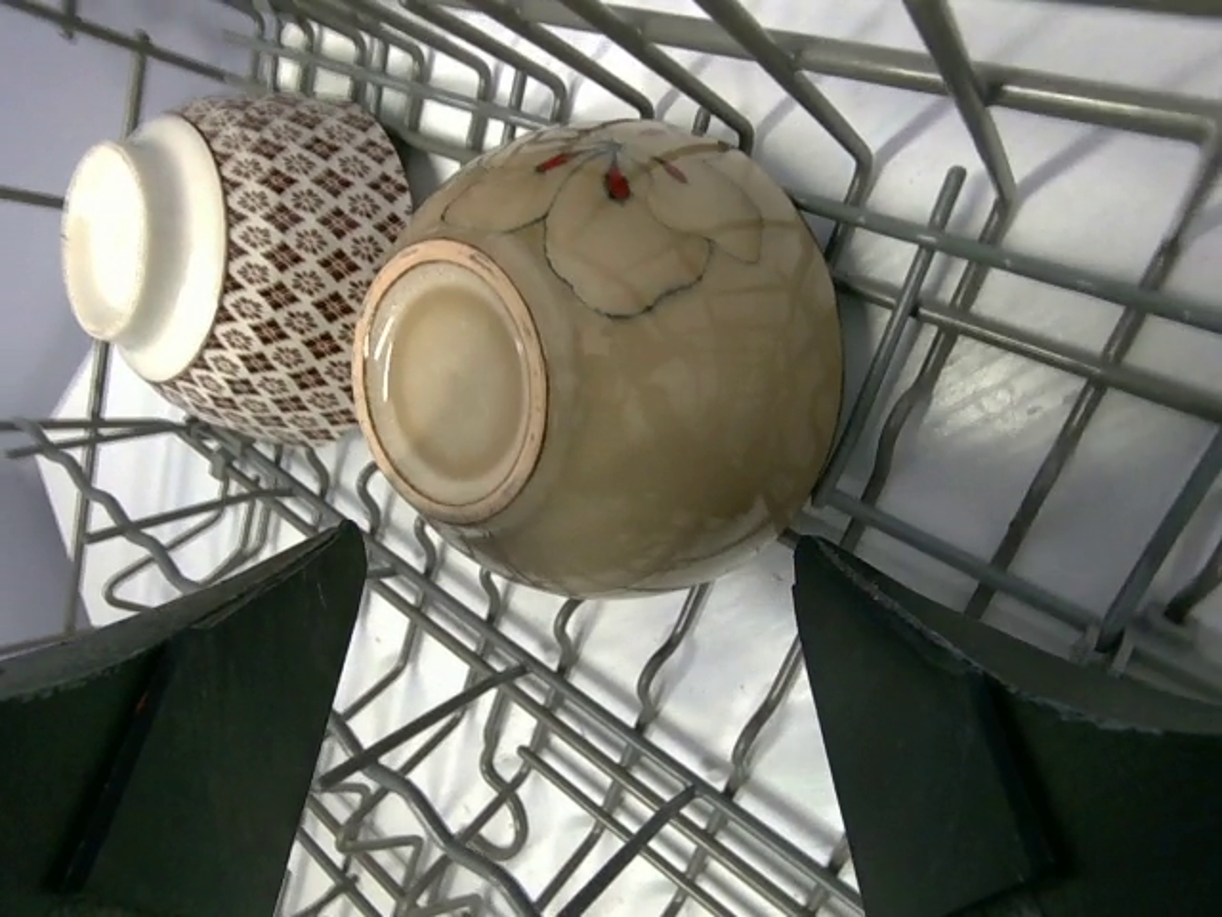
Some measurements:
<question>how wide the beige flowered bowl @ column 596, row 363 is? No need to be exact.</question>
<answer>about 10 centimetres</answer>
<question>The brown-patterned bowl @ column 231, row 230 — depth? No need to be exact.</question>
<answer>about 20 centimetres</answer>
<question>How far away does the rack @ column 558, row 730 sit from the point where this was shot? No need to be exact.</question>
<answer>about 22 centimetres</answer>
